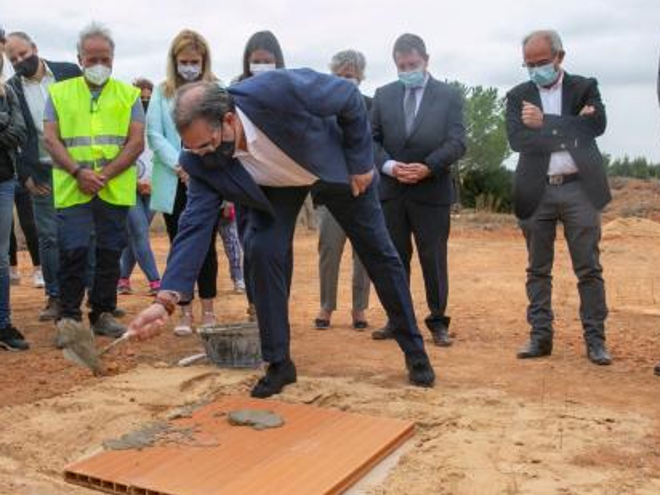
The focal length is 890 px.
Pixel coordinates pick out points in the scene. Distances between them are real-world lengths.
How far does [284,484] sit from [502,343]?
3154 mm

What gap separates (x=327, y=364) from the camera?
219 inches

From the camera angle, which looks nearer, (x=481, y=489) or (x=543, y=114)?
(x=481, y=489)

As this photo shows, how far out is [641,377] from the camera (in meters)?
5.27

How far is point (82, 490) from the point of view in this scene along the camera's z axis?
11.5 ft

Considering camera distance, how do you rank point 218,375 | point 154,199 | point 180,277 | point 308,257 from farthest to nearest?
point 308,257 > point 154,199 > point 218,375 > point 180,277

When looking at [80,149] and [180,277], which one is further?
[80,149]

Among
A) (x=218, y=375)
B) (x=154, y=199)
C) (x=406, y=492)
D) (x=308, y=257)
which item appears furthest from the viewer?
(x=308, y=257)

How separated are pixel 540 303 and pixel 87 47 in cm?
341

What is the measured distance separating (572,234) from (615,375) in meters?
0.90

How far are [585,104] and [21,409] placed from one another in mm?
3760

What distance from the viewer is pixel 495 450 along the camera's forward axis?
12.7ft

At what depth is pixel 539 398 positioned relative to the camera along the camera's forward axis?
4745 millimetres

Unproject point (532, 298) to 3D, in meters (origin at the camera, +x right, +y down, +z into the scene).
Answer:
(1.31, 0.33, 5.82)

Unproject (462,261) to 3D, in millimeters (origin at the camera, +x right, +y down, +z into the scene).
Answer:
(1695, 184, 11511)

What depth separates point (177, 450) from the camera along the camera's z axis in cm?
385

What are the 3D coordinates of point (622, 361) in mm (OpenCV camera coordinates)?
(1853, 721, 5736)

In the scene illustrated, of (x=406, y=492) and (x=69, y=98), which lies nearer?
(x=406, y=492)

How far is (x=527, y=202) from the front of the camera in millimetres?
5726

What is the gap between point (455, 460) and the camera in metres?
3.76

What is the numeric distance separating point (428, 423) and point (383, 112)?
8.53 feet

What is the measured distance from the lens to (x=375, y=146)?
6194 mm

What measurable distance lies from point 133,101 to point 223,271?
14.8 ft
